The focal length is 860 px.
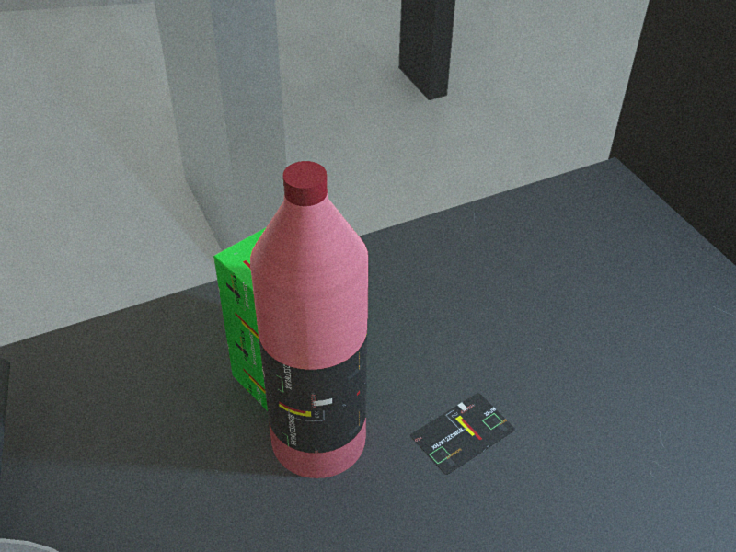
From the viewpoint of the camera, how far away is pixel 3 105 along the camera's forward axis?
111.95 inches

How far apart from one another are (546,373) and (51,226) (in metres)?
1.908

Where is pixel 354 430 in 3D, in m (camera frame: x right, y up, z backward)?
(-0.012, -0.134, -0.746)

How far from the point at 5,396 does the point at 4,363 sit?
31 millimetres

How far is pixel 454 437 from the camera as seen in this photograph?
0.803 metres

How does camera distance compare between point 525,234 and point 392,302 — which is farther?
point 525,234

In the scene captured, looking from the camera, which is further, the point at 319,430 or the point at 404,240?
the point at 404,240

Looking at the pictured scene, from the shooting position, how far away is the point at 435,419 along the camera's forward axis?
0.818 m

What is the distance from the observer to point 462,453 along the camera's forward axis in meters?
0.791

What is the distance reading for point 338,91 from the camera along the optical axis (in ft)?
9.591

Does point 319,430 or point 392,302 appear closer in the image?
point 319,430

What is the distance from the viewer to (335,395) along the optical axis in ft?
2.269

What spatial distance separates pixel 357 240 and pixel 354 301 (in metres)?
0.045

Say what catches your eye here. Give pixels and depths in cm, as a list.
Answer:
- card [462,433]: 80.6 cm

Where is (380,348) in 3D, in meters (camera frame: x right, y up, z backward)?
(0.013, -0.074, -0.881)

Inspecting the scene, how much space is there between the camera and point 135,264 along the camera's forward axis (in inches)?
91.07

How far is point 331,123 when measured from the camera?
2788 mm

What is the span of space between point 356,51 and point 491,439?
2512 mm
